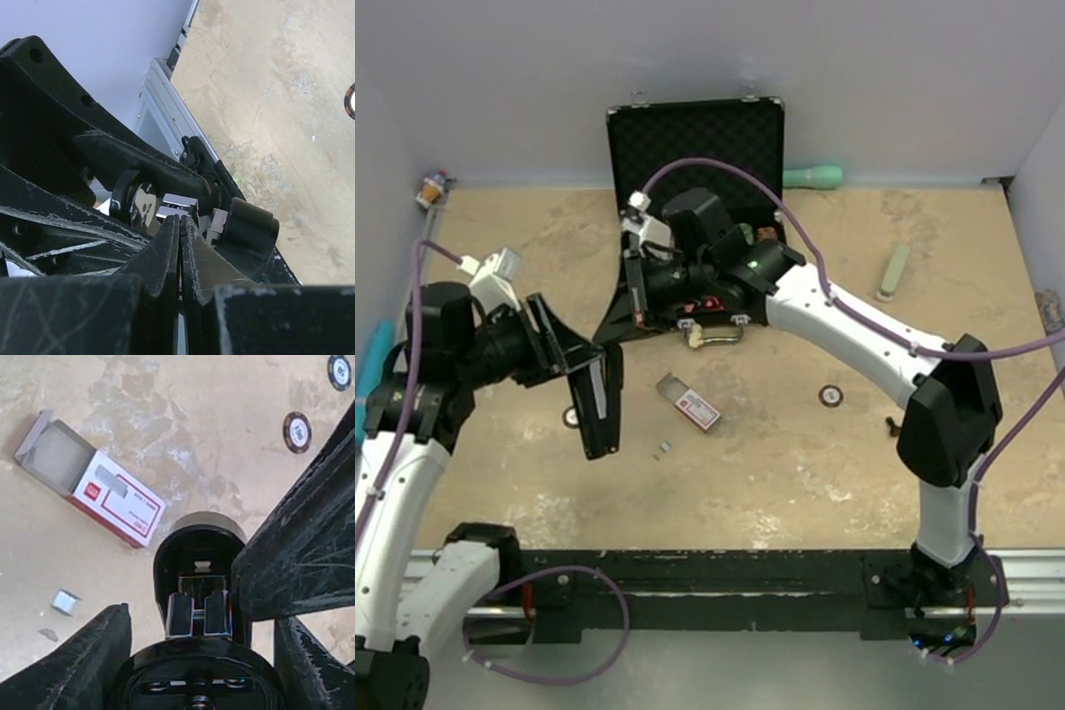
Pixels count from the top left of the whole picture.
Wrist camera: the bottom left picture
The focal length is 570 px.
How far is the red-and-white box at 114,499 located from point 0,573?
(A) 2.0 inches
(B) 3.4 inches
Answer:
B
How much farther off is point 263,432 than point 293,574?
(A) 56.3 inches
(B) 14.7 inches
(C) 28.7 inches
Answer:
B
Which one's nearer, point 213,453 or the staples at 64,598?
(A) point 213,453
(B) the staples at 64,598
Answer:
B
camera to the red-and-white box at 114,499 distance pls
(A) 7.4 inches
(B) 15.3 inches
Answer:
B
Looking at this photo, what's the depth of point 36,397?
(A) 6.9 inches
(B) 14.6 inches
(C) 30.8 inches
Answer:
B
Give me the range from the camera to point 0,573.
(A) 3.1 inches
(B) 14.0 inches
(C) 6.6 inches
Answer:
B
